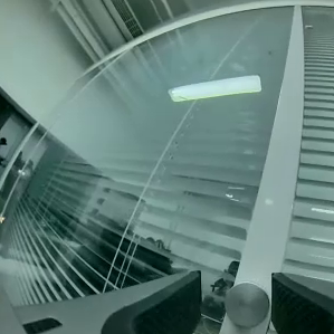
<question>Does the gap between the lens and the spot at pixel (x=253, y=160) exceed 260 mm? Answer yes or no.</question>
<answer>No</answer>
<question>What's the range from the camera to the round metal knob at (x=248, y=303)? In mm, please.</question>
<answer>Approximately 87 mm</answer>
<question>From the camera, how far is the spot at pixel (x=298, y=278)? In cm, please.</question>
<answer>Approximately 6.0 cm</answer>
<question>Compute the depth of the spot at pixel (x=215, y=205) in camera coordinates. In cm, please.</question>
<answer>Approximately 17.8 cm</answer>
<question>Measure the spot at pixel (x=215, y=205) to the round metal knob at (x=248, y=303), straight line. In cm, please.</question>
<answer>Approximately 10.6 cm</answer>
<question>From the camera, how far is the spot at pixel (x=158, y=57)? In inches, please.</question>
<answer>Approximately 27.6 in</answer>
